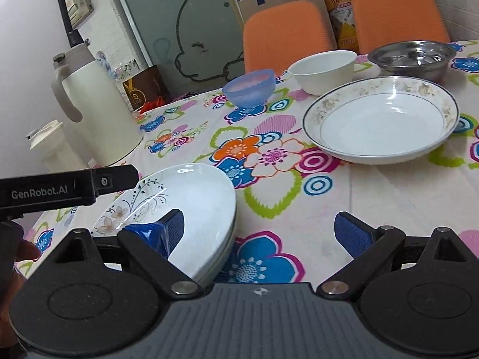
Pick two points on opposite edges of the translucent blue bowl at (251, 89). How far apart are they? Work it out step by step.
Real span ≈ 8.8 cm
Edges: (227, 98), (275, 82)
Span in the image = √((275 - 227)² + (98 - 82)²) = 51 px
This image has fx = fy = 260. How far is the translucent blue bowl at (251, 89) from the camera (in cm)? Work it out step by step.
Distance = focal length · real span / span in the image = 260 · 8.8 / 51 = 44.9 cm
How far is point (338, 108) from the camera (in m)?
0.323
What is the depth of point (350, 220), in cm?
11.9
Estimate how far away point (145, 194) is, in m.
0.281
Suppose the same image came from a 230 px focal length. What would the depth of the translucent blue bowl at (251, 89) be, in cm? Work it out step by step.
Distance = focal length · real span / span in the image = 230 · 8.8 / 51 = 39.7 cm
